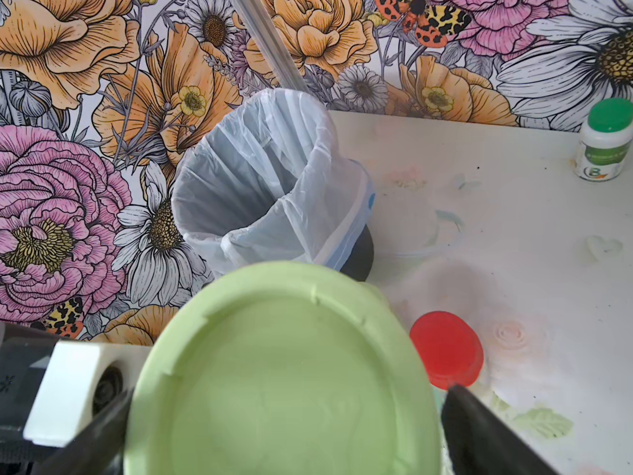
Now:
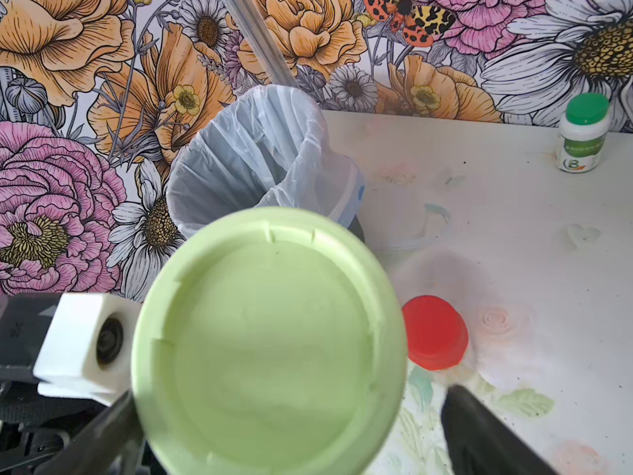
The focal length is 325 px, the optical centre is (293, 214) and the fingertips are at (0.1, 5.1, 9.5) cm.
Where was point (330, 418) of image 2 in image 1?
out of view
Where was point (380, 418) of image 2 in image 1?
out of view
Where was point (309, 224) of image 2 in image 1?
[328, 290]
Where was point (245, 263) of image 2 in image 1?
[257, 322]
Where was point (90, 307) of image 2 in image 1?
[85, 360]
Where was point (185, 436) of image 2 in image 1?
out of view
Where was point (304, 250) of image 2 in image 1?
[322, 318]
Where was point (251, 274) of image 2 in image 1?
[263, 335]
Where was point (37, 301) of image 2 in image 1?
[30, 349]
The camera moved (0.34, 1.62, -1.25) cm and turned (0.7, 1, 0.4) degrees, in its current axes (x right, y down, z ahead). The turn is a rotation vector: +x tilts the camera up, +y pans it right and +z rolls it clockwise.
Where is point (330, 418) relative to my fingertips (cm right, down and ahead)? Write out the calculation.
Match in image 1: out of view, so can't triangulate
Estimated depth ≈ 8.8 cm
Right of the camera ≈ 1.0 cm
Down from the camera ≈ 5.1 cm
From the fingertips = (right, down, depth) − fingertips = (1.0, 5.1, 8.8) − (0.1, 5.1, 9.5) = (0.9, 0.0, -0.7) cm
Between the fingers? yes
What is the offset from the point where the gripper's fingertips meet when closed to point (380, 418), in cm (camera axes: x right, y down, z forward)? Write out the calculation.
Match in image 1: out of view, so can't triangulate
Estimated depth ≈ 8.2 cm
Right of the camera ≈ 2.2 cm
Down from the camera ≈ 4.8 cm
From the fingertips = (right, down, depth) − fingertips = (2.2, 4.8, 8.2) − (0.1, 5.1, 9.5) = (2.1, -0.3, -1.3) cm
Between the fingers? maybe
